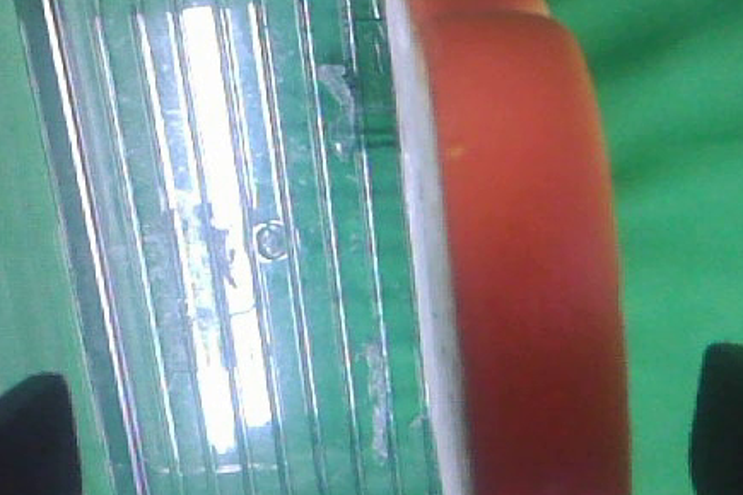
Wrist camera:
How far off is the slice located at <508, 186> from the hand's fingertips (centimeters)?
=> 4.7 cm
